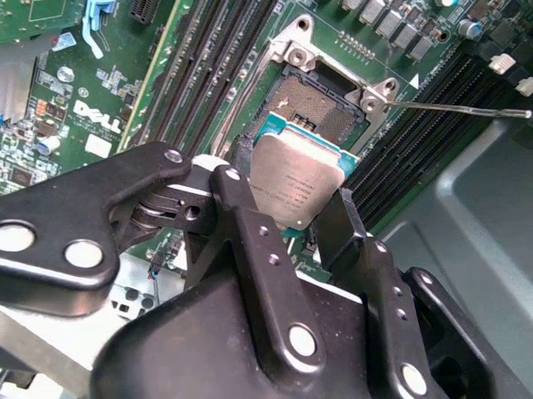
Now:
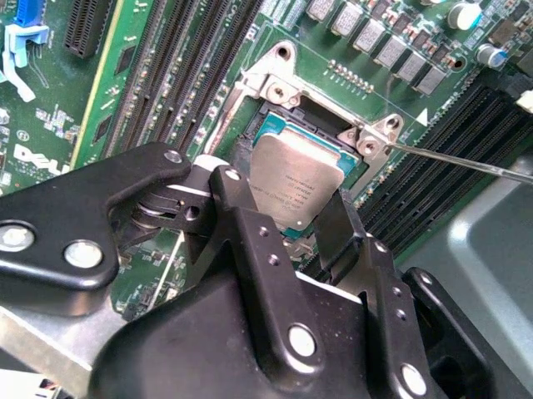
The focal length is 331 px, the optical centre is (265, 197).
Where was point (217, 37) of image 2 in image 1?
[250, 11]
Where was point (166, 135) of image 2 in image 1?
[204, 92]
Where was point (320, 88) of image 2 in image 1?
[331, 55]
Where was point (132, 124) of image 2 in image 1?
[177, 82]
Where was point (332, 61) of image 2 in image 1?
[342, 32]
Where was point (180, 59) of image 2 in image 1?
[219, 28]
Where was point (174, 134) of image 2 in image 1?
[210, 92]
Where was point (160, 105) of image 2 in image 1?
[200, 68]
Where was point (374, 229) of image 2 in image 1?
[373, 180]
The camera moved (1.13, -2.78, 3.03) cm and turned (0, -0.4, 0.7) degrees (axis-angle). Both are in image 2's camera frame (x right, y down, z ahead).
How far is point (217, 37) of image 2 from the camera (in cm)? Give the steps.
Match in image 1: (250, 11)
Lens distortion: small
Corrected for the turn = (250, 11) rotated by (0, 0.4, -0.7) degrees = (250, 11)
Shift in x = 250 − 217 = 33 px
Pixels from centre = 250 − 265 = -15 px
Depth = (focal length × move right − pixels from centre × move ahead) / shift = (331 × 1.13 − (-15) × 3.03) / 33 = (374.03 − (-45.45)) / 33 = 419.48 / 33 = 12.7 cm
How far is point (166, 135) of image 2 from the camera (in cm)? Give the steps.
Match in image 1: (204, 92)
Lens distortion: small
Corrected for the turn = (204, 92) rotated by (0, 0.4, -0.7) degrees = (205, 93)
Shift in y = 93 − 135 = -42 px
Pixels from centre = 93 − 197 = -104 px
Depth = (focal length × move down − pixels from centre × move ahead) / shift = (331 × (-2.78) − (-104) × 3.03) / (-42) = (-920.18 − (-315.12)) / (-42) = -605.06 / (-42) = 14.4 cm
